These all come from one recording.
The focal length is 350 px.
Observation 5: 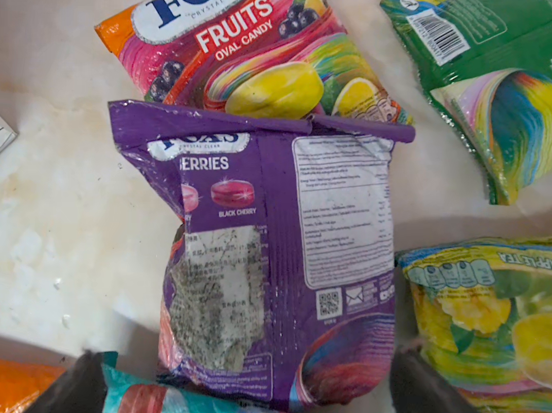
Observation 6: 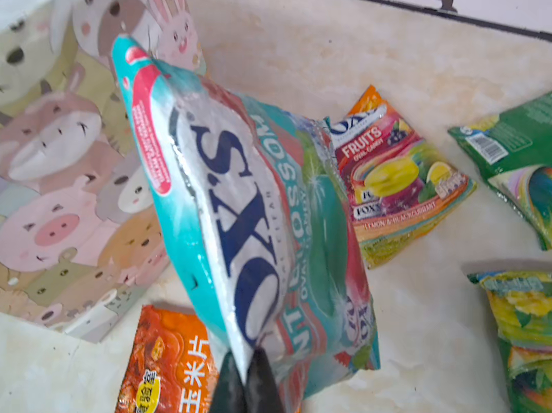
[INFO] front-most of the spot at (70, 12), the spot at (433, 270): the spot at (70, 12)
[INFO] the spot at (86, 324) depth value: 29.3 cm
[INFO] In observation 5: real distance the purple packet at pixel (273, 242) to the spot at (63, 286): 12.4 cm
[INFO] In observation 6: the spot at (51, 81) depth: 14.5 cm
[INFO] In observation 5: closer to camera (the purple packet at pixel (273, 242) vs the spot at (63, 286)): the purple packet at pixel (273, 242)
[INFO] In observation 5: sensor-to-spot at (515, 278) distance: 18.5 cm
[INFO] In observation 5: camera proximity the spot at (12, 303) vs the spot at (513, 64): the spot at (12, 303)
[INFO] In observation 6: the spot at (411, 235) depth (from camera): 34.0 cm
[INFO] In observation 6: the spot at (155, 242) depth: 29.8 cm
